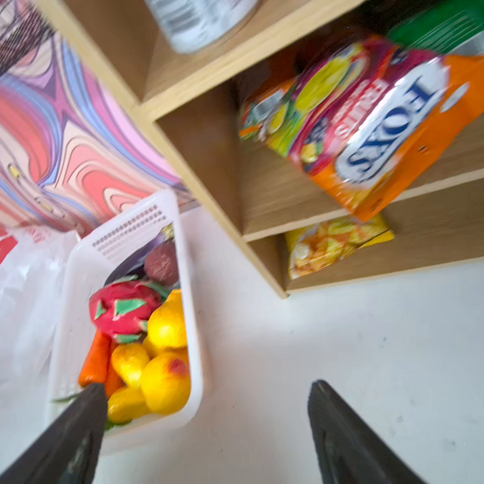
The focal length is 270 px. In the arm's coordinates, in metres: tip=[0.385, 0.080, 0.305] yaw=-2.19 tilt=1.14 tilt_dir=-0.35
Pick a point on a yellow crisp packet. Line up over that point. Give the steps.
Yellow crisp packet: pixel (320, 244)
Spot straight below the gripper: (332, 423)
Gap right in the image ≈ 0.039 m (measured in the arm's xy plane; from this camera angle, the point appears left of the landing spot)
Gap up in the image ≈ 0.189 m
Image right, in the arm's axes = (cos(yaw), sin(yaw)) = (cos(-2.19), sin(-2.19)) = (-0.580, -0.814)
Image up, in the arm's axes = (-sin(yaw), cos(yaw)) = (0.814, -0.580)
Move = gap right · image right + gap up · image up = 0.039 · (-0.580, -0.814) + 0.189 · (0.814, -0.580) = (0.131, -0.141) m
New position = tip + move = (0.385, 0.080) + (0.131, -0.141) = (0.516, -0.061) m
Distance to move = √(0.131² + (-0.141)²) = 0.192 m
Already lined up (within 0.02 m)? 0.192 ≥ 0.02, so no
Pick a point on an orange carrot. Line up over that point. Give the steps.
Orange carrot: pixel (97, 360)
Spot straight below the gripper: (332, 423)
Gap right in the image ≈ -0.333 m
Gap up in the image ≈ 0.088 m
Image right, in the arm's axes = (cos(yaw), sin(yaw)) = (cos(-2.19), sin(-2.19)) = (-0.580, -0.814)
Image up, in the arm's axes = (-sin(yaw), cos(yaw)) = (0.814, -0.580)
Move = gap right · image right + gap up · image up = -0.333 · (-0.580, -0.814) + 0.088 · (0.814, -0.580) = (0.265, 0.220) m
New position = tip + move = (0.385, 0.080) + (0.265, 0.220) = (0.650, 0.300) m
Distance to move = √(0.265² + 0.220²) = 0.344 m
Already lined up (within 0.02 m)? 0.344 ≥ 0.02, so no
